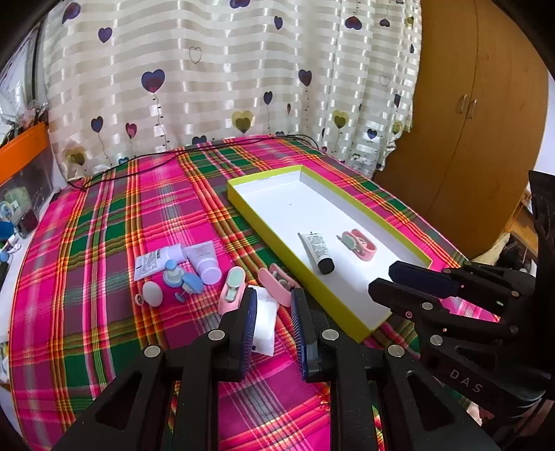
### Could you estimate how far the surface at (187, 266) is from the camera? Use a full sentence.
From where the picture was taken, the surface at (187, 266) is about 23.3 cm away.

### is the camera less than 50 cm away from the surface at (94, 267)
Yes.

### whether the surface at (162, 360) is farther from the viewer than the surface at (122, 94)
No.

